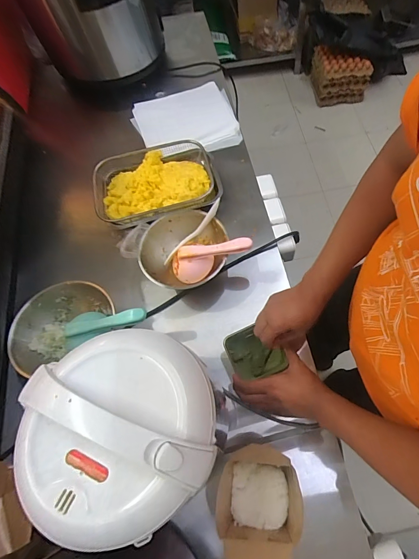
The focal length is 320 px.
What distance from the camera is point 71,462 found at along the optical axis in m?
0.430

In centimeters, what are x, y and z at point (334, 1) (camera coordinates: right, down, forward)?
(78.7, -174.0, 175.6)

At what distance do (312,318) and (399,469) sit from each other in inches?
8.94

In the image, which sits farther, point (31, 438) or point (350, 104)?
point (350, 104)

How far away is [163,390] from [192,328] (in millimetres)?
353

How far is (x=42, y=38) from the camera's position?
947mm

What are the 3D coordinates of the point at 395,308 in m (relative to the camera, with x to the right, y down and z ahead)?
(0.189, 0.029, 0.295)

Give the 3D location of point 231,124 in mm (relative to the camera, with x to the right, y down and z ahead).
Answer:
(75, -467, 922)

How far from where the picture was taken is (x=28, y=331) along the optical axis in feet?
2.376

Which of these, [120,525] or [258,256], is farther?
[258,256]

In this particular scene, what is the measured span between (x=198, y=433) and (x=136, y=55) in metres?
1.067

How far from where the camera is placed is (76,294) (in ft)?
2.438

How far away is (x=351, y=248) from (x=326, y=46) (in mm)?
1955

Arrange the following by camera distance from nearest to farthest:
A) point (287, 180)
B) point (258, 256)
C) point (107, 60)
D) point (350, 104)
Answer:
point (258, 256) < point (107, 60) < point (287, 180) < point (350, 104)

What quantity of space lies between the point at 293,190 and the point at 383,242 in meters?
1.411

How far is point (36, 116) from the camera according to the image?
1.044 metres

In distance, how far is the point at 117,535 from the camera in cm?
40.1

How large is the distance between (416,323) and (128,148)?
113.7 cm

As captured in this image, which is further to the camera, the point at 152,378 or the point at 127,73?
the point at 127,73

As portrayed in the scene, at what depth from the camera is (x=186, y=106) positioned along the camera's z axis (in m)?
0.978

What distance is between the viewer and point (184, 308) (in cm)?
80.9

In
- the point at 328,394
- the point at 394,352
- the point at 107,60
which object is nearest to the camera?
the point at 394,352

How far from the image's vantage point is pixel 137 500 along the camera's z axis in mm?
398
